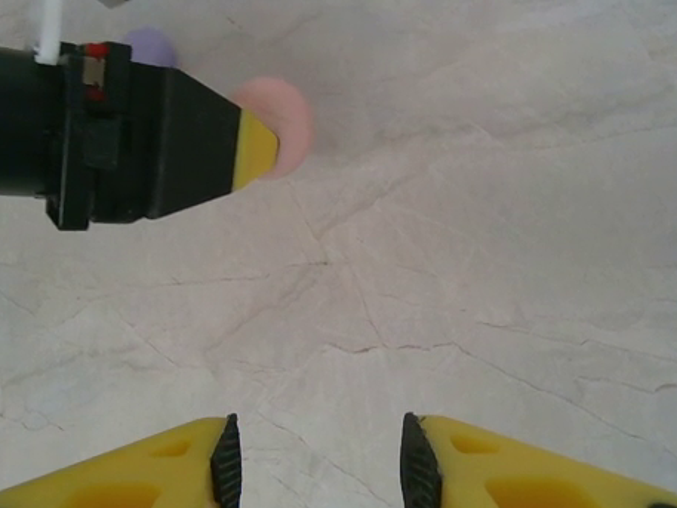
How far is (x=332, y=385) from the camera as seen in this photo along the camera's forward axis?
1.018 feet

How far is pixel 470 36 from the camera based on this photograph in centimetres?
34.5

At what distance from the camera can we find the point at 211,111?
22.7 cm

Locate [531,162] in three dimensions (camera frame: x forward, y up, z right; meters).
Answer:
(0.313, 0.049, 0.102)

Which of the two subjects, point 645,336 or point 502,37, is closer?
point 645,336

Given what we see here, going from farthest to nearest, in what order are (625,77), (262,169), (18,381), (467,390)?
(18,381), (625,77), (467,390), (262,169)

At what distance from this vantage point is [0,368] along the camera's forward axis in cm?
38.0

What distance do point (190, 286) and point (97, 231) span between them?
89 millimetres

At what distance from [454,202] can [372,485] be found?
151 millimetres

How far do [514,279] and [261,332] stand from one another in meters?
0.140

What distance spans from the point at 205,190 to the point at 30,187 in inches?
2.58

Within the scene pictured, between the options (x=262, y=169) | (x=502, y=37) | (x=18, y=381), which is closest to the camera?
(x=262, y=169)

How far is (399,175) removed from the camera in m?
0.333

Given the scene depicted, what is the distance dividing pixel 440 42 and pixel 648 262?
17.1 centimetres

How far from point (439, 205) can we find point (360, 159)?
0.056m

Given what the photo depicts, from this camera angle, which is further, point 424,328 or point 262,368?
point 262,368

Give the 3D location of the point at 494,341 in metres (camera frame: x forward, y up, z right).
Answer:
(0.293, -0.043, 0.076)

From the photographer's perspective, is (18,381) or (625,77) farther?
(18,381)

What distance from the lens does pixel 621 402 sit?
0.884 feet

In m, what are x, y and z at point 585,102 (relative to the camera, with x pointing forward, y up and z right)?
(0.313, 0.081, 0.132)

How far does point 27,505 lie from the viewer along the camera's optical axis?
2.51 inches

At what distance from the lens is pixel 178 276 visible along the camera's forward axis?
14.11 inches

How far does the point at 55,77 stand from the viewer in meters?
0.200
